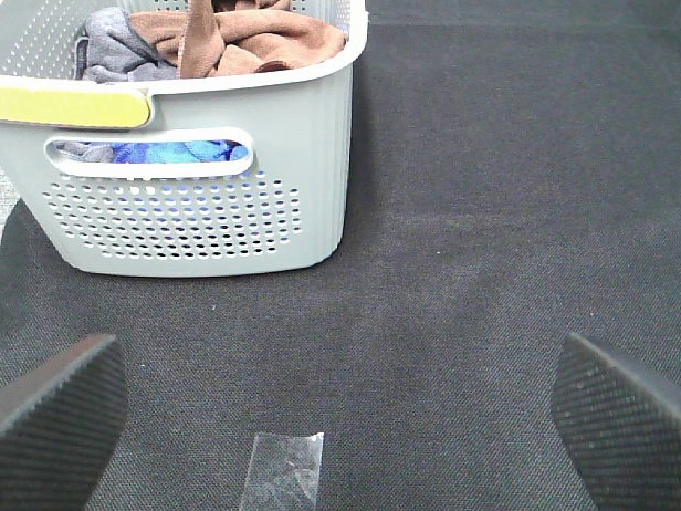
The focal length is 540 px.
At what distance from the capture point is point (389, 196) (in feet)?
1.63

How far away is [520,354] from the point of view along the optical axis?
0.40 meters

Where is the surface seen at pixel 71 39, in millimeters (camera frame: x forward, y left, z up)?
(490, 243, 196)

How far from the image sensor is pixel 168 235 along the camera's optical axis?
1.273 feet

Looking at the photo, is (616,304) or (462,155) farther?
(462,155)

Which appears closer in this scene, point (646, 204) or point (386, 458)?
point (386, 458)

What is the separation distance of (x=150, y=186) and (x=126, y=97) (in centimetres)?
7.6

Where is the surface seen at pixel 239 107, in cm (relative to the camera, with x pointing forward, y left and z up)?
(30.0, 5.6, 8.2)

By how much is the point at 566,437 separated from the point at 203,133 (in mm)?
255

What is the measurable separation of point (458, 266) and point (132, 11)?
450mm

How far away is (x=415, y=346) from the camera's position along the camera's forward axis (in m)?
0.40

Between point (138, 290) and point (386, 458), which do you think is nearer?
point (386, 458)

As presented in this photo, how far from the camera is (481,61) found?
0.63 m

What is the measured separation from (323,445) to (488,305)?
0.536 ft

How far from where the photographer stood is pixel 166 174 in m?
0.33

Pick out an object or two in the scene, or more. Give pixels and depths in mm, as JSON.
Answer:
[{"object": "brown towel", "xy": [250, 32], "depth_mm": 502}, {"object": "grey perforated laundry basket", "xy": [200, 209], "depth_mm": 368}, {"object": "blue cloth", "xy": [156, 153], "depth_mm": 401}]

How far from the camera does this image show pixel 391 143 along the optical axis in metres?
0.54

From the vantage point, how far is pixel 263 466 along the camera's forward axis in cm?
35.1
